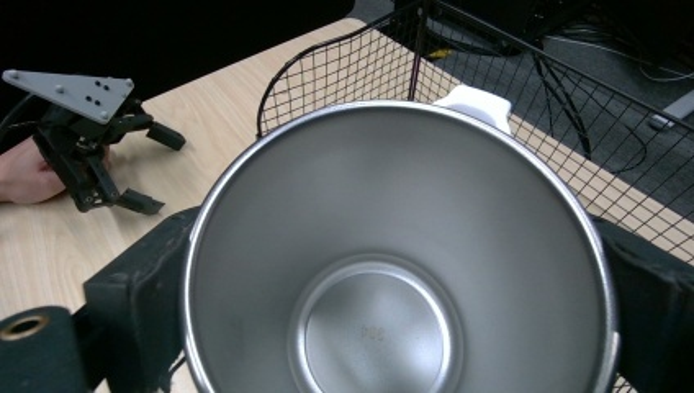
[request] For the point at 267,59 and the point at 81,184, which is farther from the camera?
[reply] the point at 267,59
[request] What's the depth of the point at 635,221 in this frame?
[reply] about 37.4 cm
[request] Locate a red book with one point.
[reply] red book not found
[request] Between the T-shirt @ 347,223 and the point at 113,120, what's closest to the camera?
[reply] T-shirt not visible
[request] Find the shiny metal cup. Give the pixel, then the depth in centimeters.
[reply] 398,261, 10.0 cm
